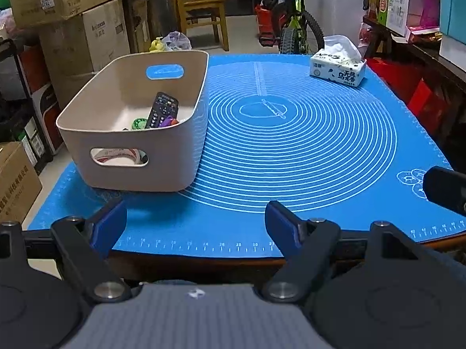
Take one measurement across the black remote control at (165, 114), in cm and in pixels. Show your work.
Actual size ~ 5.2 cm
Edge pixels: (151, 109), (176, 118)
Size in the image = sqrt((176 - 151)**2 + (118 - 109)**2) = 27 px
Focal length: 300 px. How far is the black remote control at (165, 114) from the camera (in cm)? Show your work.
Distance = focal length * actual size / size in the image = 300 * 5.2 / 27 = 57.8 cm
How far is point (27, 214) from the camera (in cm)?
98.2
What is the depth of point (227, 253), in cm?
32.0
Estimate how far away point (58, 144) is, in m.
1.326
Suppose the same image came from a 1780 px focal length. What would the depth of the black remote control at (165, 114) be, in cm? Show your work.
Distance = focal length * actual size / size in the image = 1780 * 5.2 / 27 = 342.8 cm
